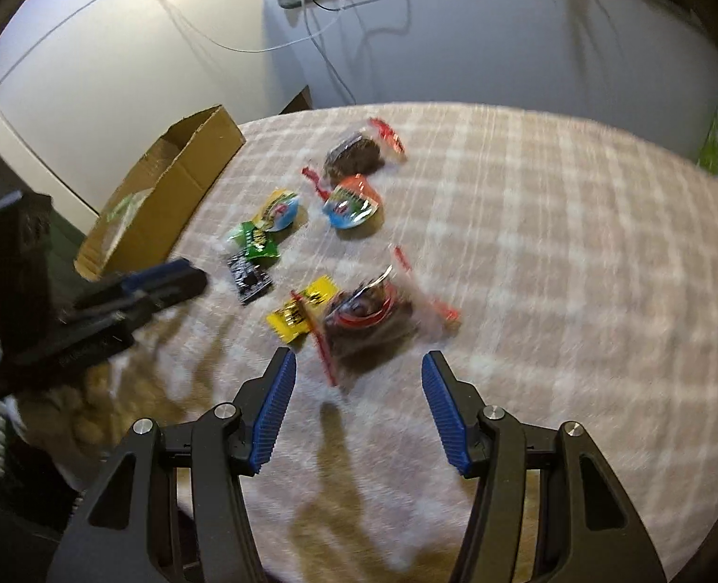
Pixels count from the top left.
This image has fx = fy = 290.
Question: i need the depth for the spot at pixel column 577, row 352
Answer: Approximately 12.0 centimeters.

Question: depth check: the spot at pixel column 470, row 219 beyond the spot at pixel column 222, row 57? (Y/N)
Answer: N.

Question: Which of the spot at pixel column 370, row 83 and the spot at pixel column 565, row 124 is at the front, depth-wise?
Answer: The spot at pixel column 565, row 124.

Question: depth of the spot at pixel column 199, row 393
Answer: Approximately 17.7 centimeters.

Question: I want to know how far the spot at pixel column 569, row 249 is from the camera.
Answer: Approximately 14.4 centimeters.

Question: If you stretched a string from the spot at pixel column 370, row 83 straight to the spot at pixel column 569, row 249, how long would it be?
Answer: Approximately 70.7 centimeters.

